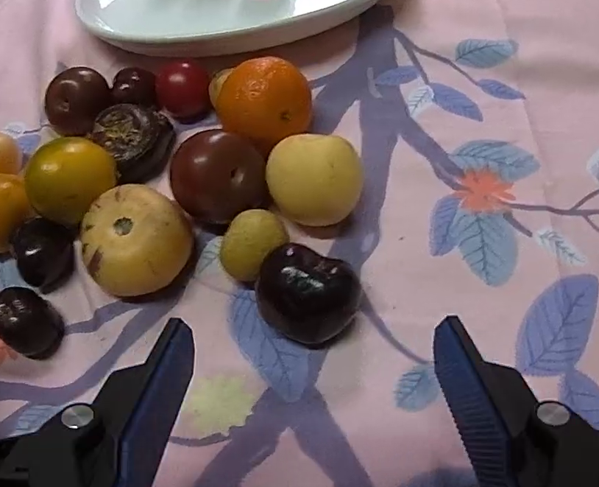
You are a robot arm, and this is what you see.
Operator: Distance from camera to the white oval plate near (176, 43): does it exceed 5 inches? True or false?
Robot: true
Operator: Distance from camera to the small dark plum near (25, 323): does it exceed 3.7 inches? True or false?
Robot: true
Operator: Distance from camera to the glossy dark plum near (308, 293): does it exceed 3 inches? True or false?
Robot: true
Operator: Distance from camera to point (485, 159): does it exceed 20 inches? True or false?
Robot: false
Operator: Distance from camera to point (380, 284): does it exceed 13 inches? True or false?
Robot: false
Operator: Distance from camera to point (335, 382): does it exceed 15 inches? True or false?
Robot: false
